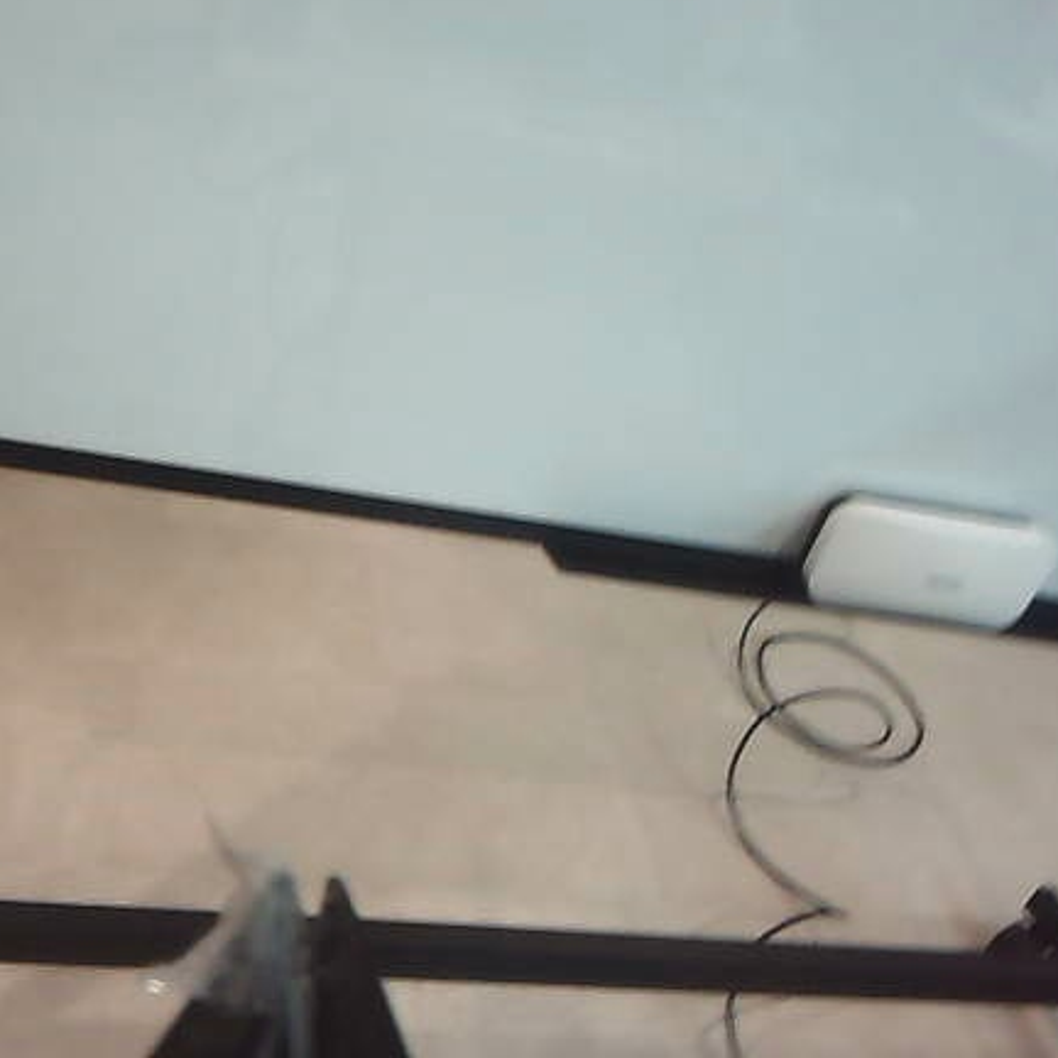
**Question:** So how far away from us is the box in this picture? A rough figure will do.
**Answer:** about 580 mm

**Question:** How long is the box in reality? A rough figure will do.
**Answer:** about 134 mm

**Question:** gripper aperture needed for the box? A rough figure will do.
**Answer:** about 62 mm

